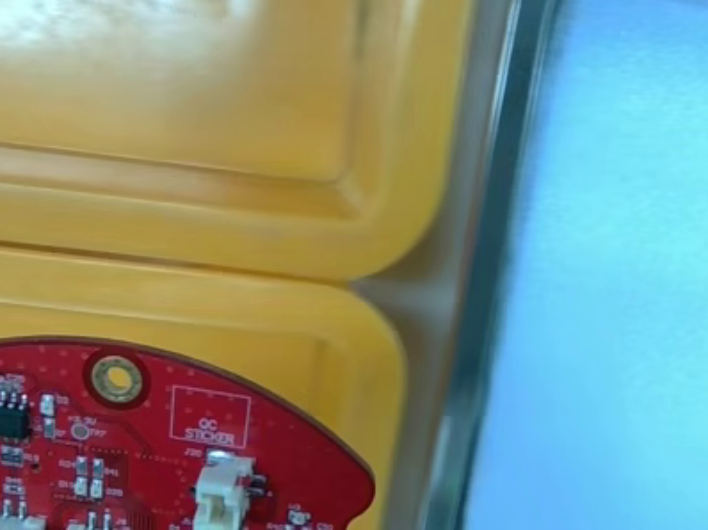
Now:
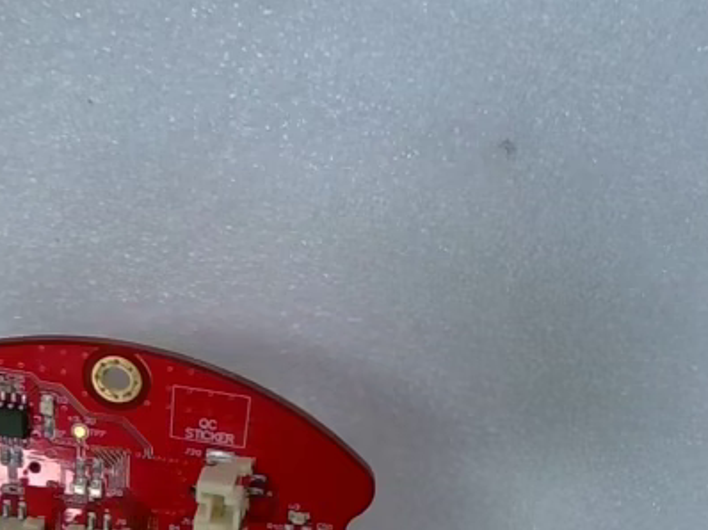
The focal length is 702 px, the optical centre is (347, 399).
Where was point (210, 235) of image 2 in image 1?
[659, 299]
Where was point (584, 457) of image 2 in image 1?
out of view
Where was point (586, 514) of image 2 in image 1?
out of view
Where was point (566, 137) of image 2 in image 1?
out of view
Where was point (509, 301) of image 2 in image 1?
out of view
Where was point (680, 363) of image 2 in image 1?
out of view
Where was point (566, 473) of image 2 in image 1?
out of view
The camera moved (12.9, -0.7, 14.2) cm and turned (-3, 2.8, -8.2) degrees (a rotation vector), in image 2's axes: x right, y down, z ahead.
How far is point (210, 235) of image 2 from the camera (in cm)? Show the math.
Match in image 1: (659, 299)
Lens distortion: small
Without the rotation = (659, 299) rotated by (3, -2.8, 8.2) degrees = (634, 306)
Shift in x = 634 - 210 = 424 px
Pixels from centre = 634 - 347 = 287 px
Depth = (focal length * move right - pixels from centre * move ahead) / shift = (702 * 12.9 - 287 * 14.2) / 424 = (9055.8 - 4075.4) / 424 = 4980.4 / 424 = 11.7 cm
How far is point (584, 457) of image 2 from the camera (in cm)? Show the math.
Match in image 1: out of view, so can't triangulate
Depth by eye ≈ 13.6 cm
